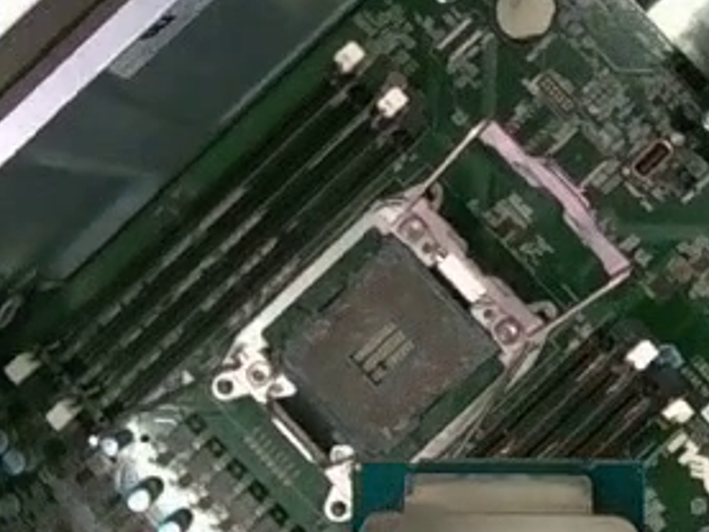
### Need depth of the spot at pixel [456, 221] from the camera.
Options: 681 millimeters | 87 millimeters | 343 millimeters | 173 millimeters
343 millimeters

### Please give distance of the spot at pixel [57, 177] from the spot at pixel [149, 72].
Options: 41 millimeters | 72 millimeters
41 millimeters

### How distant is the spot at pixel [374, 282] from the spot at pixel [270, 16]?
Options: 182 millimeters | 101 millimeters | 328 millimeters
101 millimeters

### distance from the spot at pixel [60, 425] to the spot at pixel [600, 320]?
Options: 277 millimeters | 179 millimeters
179 millimeters

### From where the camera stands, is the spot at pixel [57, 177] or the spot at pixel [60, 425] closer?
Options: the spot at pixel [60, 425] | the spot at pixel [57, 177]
the spot at pixel [57, 177]

